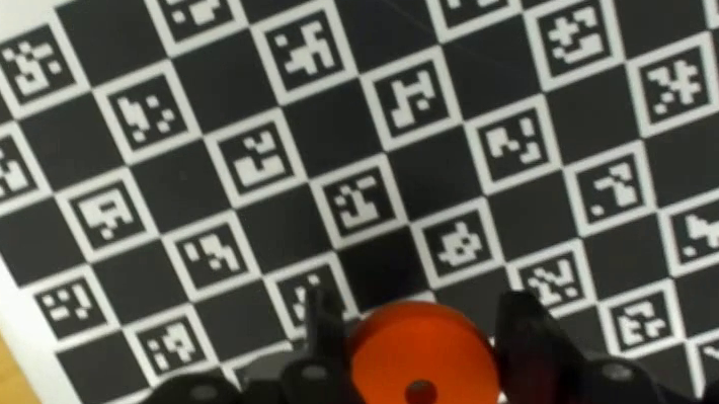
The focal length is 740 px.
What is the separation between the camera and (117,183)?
0.587ft

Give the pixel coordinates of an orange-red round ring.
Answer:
[425, 365]

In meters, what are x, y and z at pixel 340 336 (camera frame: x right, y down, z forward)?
(-0.004, 0.026, 0.143)

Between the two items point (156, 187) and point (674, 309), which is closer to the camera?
point (156, 187)

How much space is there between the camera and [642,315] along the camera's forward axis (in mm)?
206

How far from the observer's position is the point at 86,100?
172 millimetres

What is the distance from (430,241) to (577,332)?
4.9 cm

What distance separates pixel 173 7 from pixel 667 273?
14.3 centimetres

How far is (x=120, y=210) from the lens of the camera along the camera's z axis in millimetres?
181

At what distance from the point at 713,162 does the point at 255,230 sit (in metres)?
0.12

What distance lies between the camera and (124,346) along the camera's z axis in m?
0.19

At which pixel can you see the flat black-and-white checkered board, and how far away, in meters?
(335, 131), 0.181 meters

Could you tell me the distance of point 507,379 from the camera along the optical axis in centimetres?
16.5

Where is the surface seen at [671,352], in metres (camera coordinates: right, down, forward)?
(0.085, 0.042, 0.211)

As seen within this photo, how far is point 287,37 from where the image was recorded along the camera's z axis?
0.569 ft

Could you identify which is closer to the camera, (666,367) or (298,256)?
(298,256)

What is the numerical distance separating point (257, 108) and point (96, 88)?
3.8 cm

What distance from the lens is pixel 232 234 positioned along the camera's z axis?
7.33 inches
